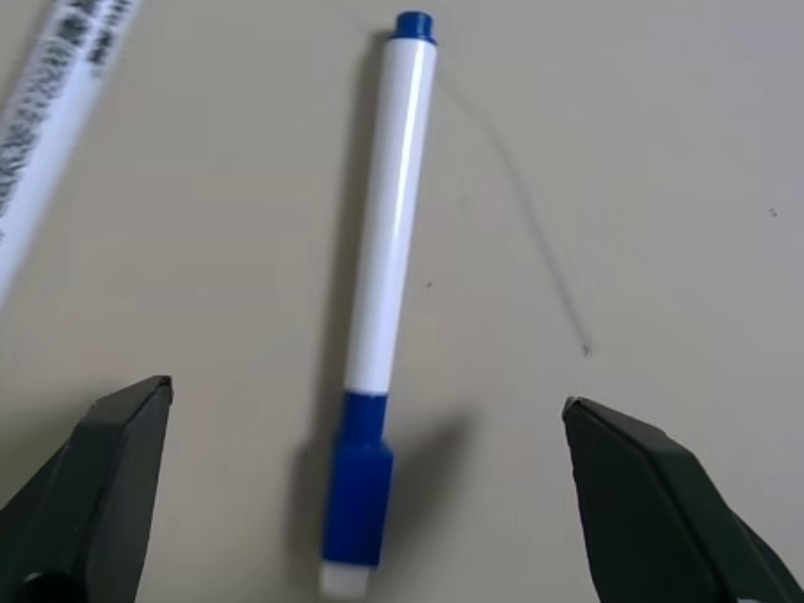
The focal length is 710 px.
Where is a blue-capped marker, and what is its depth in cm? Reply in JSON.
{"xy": [361, 466], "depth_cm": 14.3}
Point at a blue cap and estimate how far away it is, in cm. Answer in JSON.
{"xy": [411, 25], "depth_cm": 13.2}
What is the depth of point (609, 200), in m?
0.143
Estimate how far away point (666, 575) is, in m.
0.088
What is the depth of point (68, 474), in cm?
9.2
